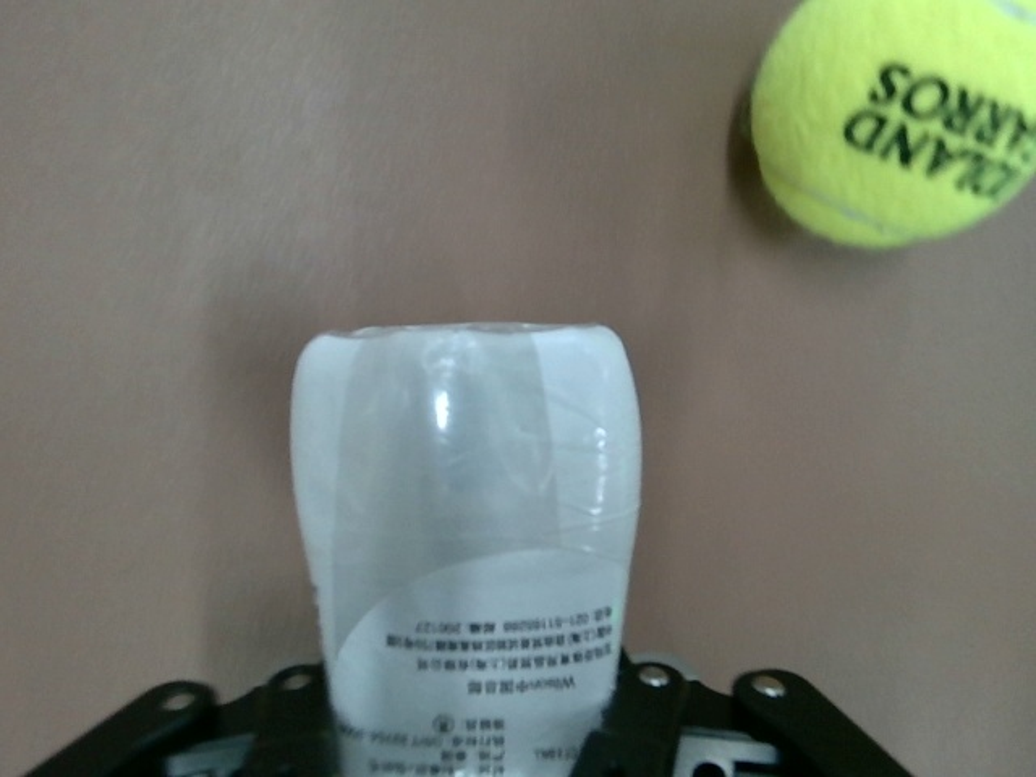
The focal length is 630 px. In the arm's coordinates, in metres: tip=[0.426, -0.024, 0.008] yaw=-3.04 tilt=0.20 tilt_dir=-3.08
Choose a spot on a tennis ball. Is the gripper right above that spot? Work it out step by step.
Tennis ball: pixel (899, 120)
Going straight down, the gripper lands at: (471, 589)
Error right in the picture ≈ 0.089 m
Error up in the picture ≈ 0.121 m
Picture right, in the arm's axes = (cos(yaw), sin(yaw)) = (cos(-3.04), sin(-3.04)) = (-0.995, -0.101)
Picture up, in the arm's axes = (-sin(yaw), cos(yaw)) = (0.101, -0.995)
Move = error right × picture right + error up × picture up = 0.089 × (-0.995, -0.101) + 0.121 × (0.101, -0.995) = (-0.076, -0.129) m
New position = tip + move = (0.426, -0.024) + (-0.076, -0.129) = (0.350, -0.153) m
Distance to move = √((-0.076)² + (-0.129)²) = 0.150 m
Lined up (within 0.02 m)? 0.150 ≥ 0.02, so no
